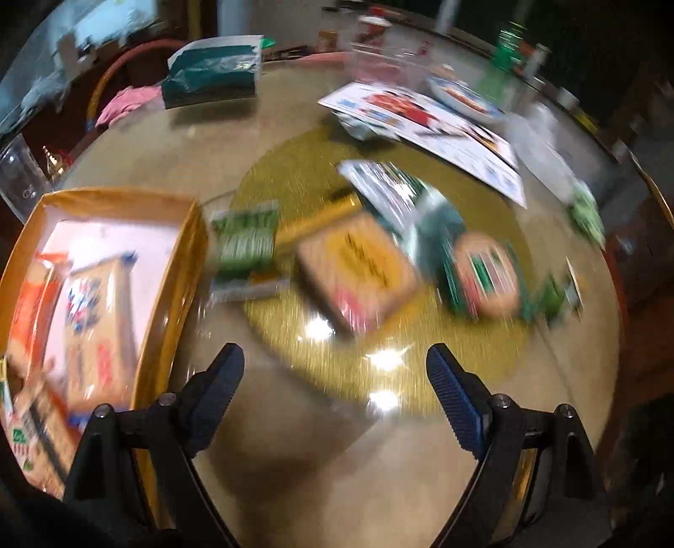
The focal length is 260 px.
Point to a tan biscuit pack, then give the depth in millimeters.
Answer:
(357, 274), 164 millimeters

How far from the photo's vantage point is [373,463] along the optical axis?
15.3cm

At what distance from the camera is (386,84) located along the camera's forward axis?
37.7 centimetres

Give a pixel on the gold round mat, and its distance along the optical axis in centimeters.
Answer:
(295, 168), 23.8 centimeters

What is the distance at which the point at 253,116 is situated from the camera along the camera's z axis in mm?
309

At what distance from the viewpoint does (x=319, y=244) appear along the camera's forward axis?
0.169 metres

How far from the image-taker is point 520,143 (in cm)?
35.1

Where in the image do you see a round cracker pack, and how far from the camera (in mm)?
(484,280), 183 mm

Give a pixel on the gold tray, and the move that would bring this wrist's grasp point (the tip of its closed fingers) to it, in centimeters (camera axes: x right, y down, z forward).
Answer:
(185, 269), offset (-9.0, -4.0, 0.9)

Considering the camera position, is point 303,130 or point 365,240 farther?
point 303,130

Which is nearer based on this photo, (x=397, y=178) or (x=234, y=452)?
(x=234, y=452)

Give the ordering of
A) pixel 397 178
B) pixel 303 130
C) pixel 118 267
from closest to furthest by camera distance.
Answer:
pixel 118 267
pixel 397 178
pixel 303 130

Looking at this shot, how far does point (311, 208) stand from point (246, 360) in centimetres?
13.5

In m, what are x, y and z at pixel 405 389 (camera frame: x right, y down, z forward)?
(0.049, 0.077, 0.164)

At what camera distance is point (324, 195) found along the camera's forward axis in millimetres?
227

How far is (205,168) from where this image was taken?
25.3 cm

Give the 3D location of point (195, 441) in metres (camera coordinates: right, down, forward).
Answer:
(-0.044, 0.052, 0.062)

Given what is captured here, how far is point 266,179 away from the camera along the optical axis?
22.7cm

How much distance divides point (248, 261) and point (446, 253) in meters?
0.149

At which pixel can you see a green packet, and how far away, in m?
[246, 240], 0.154 m

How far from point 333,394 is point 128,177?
0.344m

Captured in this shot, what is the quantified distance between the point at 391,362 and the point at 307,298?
7.4 cm

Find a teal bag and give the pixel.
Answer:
(211, 72)
